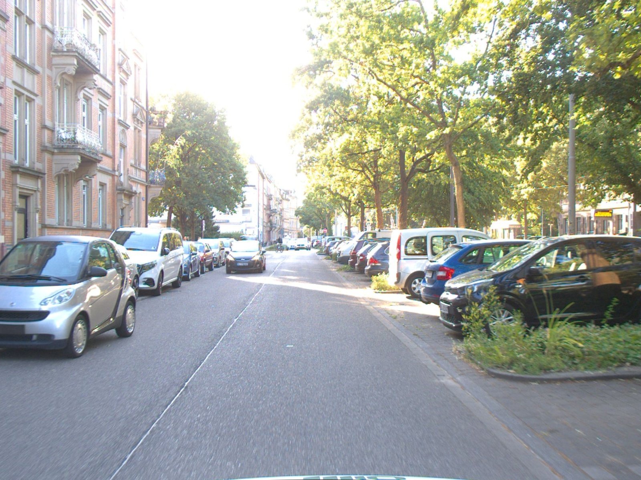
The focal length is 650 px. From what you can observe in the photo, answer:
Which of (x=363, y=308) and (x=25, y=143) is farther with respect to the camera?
(x=25, y=143)

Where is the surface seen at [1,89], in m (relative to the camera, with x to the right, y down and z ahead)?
(-9.37, -4.22, 18.94)

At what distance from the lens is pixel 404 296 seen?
17909 mm

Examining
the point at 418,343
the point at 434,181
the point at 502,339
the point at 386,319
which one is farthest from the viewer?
the point at 434,181

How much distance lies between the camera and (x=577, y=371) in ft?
23.0

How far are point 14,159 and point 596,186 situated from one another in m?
22.6

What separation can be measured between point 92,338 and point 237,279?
16.1m

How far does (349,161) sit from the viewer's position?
37.3 metres

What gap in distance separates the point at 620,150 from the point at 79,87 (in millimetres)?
22916

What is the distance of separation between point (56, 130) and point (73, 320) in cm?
1925

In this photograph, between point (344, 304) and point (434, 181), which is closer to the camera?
point (344, 304)

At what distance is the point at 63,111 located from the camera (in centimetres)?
2662

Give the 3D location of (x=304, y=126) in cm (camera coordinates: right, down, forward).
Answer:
(-84, -560, 3338)

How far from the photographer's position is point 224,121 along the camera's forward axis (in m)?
52.8

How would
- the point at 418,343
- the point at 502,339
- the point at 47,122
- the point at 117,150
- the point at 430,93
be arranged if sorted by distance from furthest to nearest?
the point at 117,150
the point at 47,122
the point at 430,93
the point at 418,343
the point at 502,339

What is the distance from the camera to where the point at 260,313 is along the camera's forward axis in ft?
44.6

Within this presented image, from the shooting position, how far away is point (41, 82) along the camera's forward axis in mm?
24484

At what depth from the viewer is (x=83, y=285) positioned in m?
8.71

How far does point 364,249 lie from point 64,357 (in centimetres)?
1752

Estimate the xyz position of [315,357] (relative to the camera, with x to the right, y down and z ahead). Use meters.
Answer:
(-0.07, 1.49, 8.59)

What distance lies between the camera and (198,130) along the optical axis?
176 feet

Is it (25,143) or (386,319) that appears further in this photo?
(25,143)

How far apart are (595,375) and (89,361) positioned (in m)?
6.06
